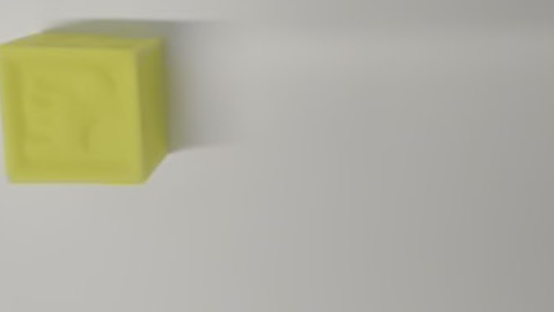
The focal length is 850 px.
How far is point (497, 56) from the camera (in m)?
0.383
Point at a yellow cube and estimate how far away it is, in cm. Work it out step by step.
Pixel: (81, 112)
Edge pixels: (0, 109), (180, 98)
Span in the image = √((180 - 0)² + (109 - 98)²) = 180 px
Real span ≈ 7.8 cm
Depth = focal length × real span / span in the image = 850 × 7.8 / 180 = 36.8 cm
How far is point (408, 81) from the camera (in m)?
0.385
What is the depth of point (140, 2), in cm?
37.3
